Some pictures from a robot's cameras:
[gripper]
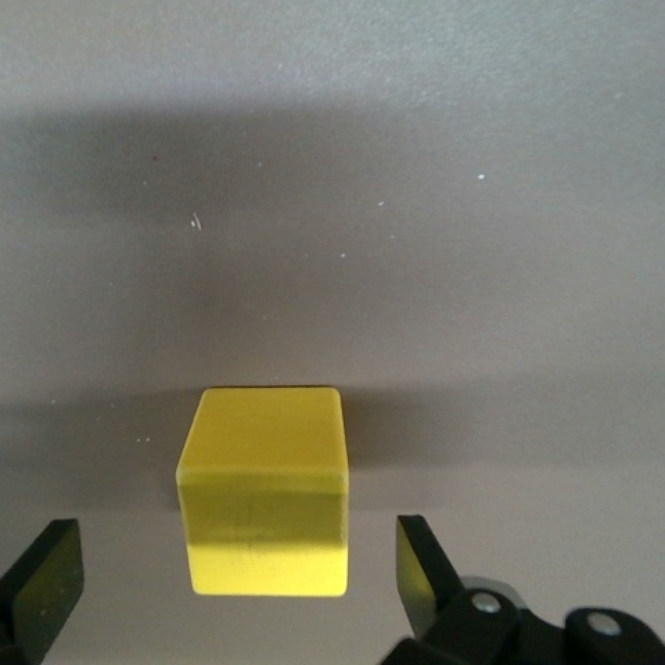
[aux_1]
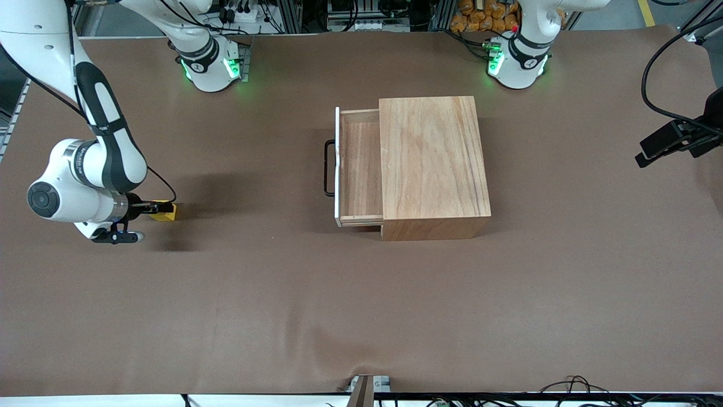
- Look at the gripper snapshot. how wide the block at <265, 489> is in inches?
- Approx. 1.9 inches
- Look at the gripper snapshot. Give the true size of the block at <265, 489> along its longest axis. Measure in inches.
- Approx. 2.7 inches
